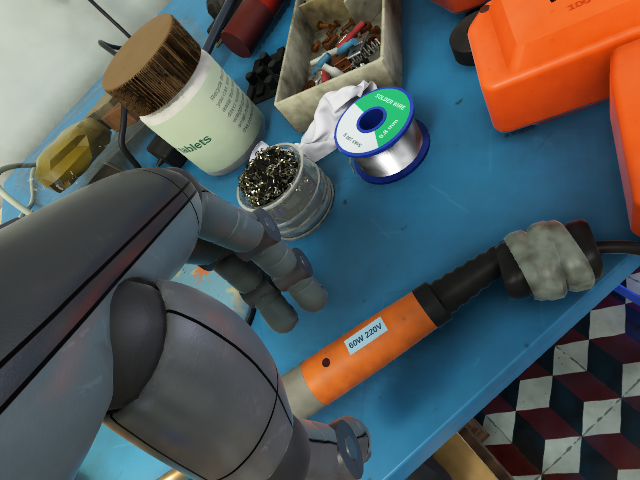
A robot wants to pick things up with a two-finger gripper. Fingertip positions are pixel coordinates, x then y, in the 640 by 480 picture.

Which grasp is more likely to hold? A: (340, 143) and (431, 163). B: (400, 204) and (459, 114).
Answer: A

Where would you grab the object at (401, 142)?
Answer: [[339, 176], [437, 110]]

